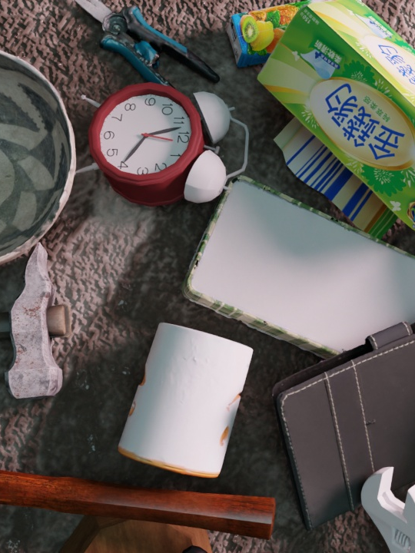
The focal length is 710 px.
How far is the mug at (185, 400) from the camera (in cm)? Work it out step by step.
Endpoints: (205, 332), (166, 469)
Real size ~ 11.5 cm
Apparent size = sqrt((205 - 166)**2 + (469 - 332)**2) = 142 px
Depth = focal length * real size / apparent size = 710 * 11.5 / 142 = 57.5 cm
